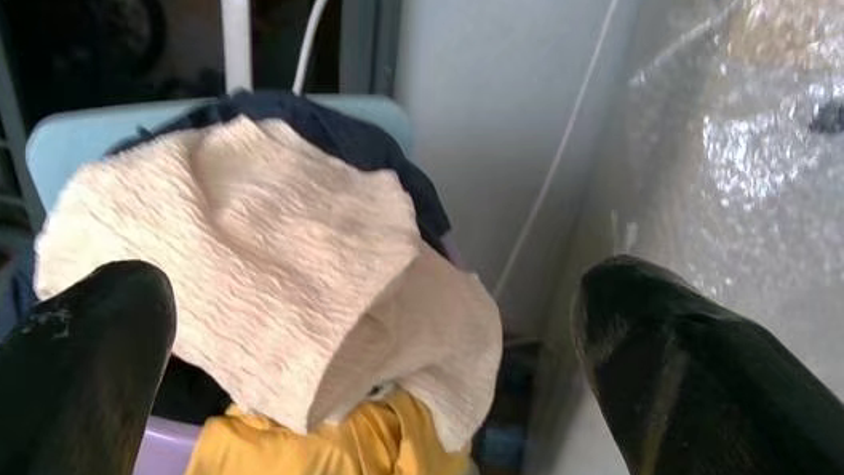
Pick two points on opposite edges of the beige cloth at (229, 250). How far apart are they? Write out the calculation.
Actual size ≈ 28.8 cm
Edge pixels: (72, 179), (495, 372)
Apparent size = √((495 - 72)² + (372 - 179)²) = 465 px
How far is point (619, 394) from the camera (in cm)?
8.8
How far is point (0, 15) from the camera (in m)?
1.095
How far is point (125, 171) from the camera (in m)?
0.375
